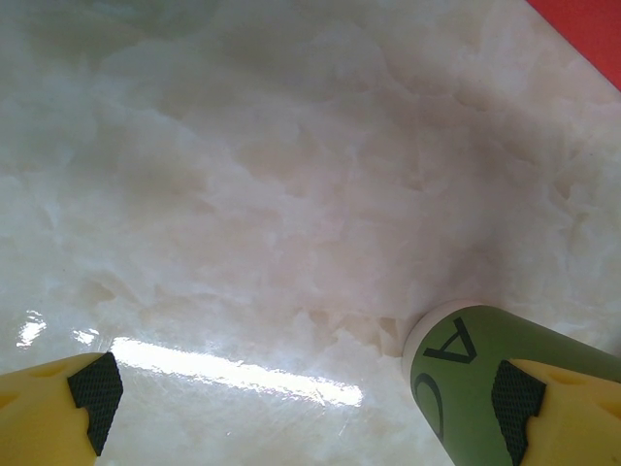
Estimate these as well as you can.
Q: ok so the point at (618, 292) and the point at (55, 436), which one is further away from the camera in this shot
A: The point at (618, 292)
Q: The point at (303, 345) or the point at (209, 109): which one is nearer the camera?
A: The point at (209, 109)
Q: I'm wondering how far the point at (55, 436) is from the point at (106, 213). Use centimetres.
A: 9.6 centimetres
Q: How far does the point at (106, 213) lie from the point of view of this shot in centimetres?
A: 15.1 centimetres
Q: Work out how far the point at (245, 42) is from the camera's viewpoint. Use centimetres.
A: 14.9 centimetres
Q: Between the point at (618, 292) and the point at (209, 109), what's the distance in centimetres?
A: 24.8 centimetres
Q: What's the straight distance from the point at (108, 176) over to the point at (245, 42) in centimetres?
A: 7.5 centimetres
